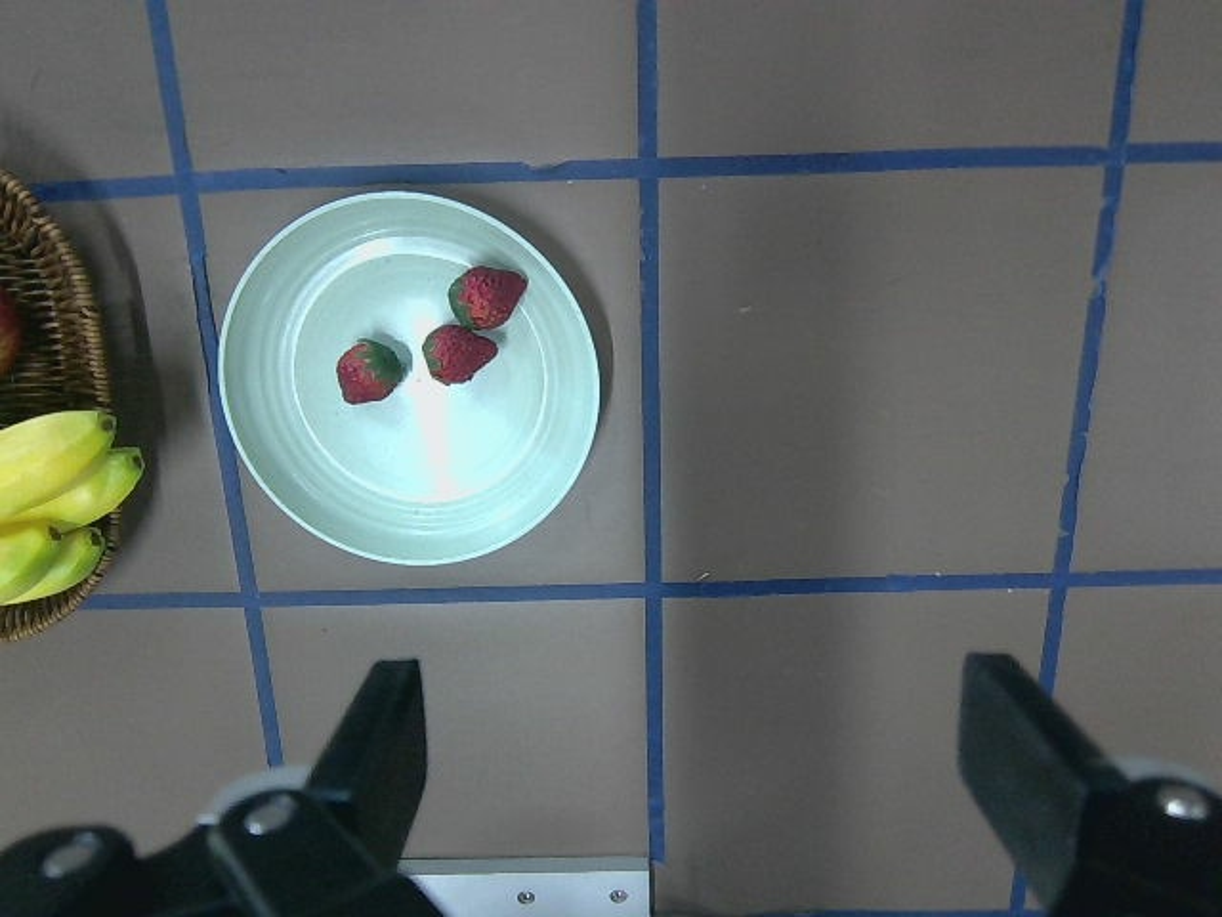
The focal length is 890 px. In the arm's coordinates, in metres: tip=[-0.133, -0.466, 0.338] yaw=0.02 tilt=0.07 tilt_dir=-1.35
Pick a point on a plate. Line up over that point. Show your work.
Plate: pixel (422, 480)
Spot straight below the gripper: (652, 356)
Offset right in the picture ≈ -0.129 m
Offset up in the picture ≈ -0.067 m
Picture right, in the arm's axes = (cos(yaw), sin(yaw)) = (cos(0.02), sin(0.02)) = (1.000, 0.020)
Picture up, in the arm's axes = (-sin(yaw), cos(yaw)) = (-0.020, 1.000)
Move = offset right × picture right + offset up × picture up = -0.129 × (1.000, 0.020) + (-0.067) × (-0.020, 1.000) = (-0.128, -0.070) m
Goal = tip + move = (-0.133, -0.466) + (-0.128, -0.070) = (-0.261, -0.536) m
Length of the move = √((-0.128)² + (-0.070)²) = 0.146 m
Lined up to begin with (within 0.02 m)? 0.146 ≥ 0.02, so no
